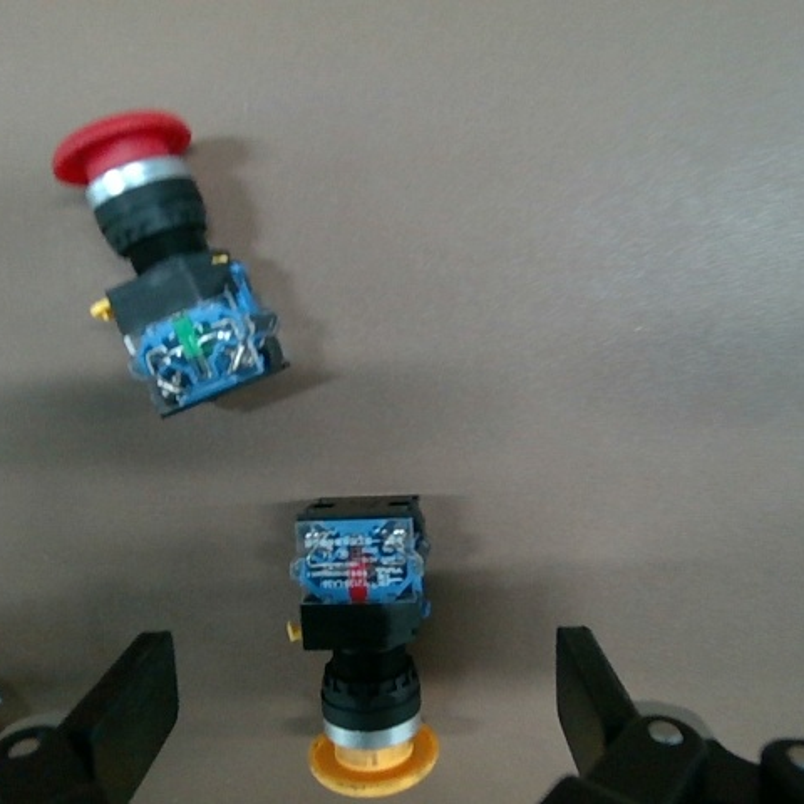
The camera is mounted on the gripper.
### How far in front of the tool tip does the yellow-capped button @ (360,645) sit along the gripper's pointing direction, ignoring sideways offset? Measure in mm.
About 16 millimetres

